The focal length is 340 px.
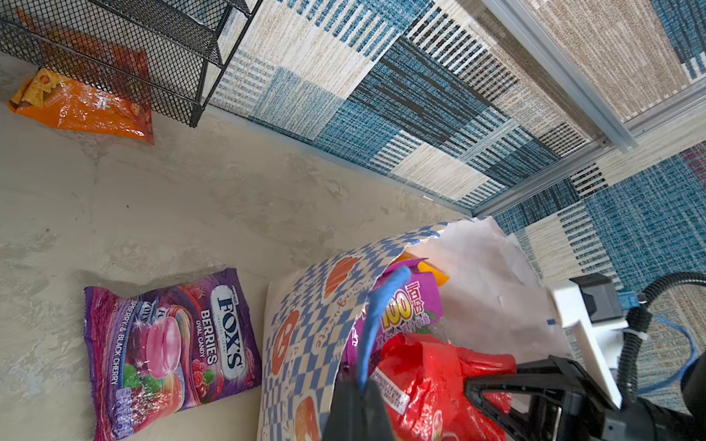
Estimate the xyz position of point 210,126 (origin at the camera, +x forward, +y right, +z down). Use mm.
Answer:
(531, -222, -139)

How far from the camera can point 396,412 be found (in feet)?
0.878

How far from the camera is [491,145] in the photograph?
760mm

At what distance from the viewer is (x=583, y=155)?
795 mm

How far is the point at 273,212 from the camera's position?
53.6 cm

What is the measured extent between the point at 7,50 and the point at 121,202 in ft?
0.627

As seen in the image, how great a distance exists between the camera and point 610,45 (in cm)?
55.4

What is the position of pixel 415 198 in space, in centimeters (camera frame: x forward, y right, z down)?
(80.8, 14.8, -5.2)

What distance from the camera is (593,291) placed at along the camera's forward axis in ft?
0.881

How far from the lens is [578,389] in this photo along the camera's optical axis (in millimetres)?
268

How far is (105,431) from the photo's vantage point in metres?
0.314

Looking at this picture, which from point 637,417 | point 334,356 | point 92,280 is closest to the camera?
point 334,356

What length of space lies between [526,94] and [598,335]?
0.508 meters

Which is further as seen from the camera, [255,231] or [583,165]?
[583,165]

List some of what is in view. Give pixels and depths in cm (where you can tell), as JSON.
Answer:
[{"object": "orange chips packet", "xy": [82, 110], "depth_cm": 40.2}, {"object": "blue cord handle", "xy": [372, 320]}]

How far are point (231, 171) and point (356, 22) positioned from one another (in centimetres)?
27.7

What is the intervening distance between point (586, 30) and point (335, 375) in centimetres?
62.2

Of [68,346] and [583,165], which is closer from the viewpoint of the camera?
[68,346]
